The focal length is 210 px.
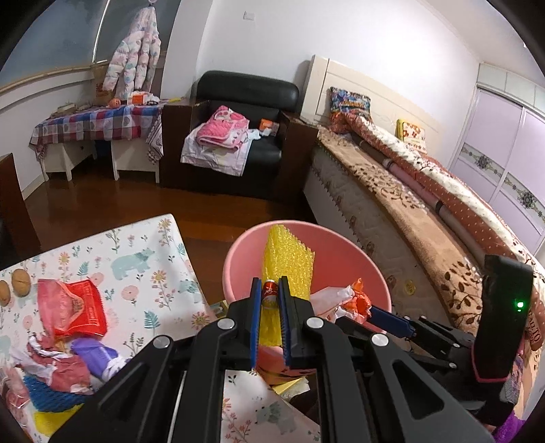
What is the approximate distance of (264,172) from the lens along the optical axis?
120.2 cm

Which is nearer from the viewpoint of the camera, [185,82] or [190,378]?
[190,378]

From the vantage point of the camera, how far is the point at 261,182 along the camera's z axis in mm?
1246

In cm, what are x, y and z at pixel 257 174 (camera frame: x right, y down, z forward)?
(-8.2, -33.3, 121.0)

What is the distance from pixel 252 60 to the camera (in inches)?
50.93

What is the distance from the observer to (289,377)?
0.786 feet

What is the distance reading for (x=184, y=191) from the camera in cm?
123.9

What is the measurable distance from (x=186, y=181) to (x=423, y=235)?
1242 millimetres

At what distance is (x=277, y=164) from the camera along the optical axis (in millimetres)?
1169

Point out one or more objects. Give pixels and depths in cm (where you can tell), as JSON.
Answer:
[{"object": "wrapper", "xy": [344, 300], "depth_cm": 17.7}, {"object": "bed", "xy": [426, 217], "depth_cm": 55.0}, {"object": "yellow foam net", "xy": [288, 259]}, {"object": "pink bin", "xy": [235, 259], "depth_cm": 24.7}, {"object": "floral tablecloth", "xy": [150, 266], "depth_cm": 23.9}, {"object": "armchair", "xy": [245, 136], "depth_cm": 111.7}]

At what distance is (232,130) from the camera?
107.0cm

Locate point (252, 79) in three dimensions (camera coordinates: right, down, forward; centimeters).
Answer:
(-14.0, -115.6, 129.8)

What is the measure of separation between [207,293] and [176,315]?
602 mm

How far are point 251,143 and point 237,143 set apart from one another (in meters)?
0.105

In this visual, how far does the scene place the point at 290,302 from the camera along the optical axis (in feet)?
0.306

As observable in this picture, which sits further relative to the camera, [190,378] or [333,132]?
[333,132]

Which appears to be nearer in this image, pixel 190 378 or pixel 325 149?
pixel 190 378

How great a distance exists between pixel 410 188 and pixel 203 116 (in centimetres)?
127.6
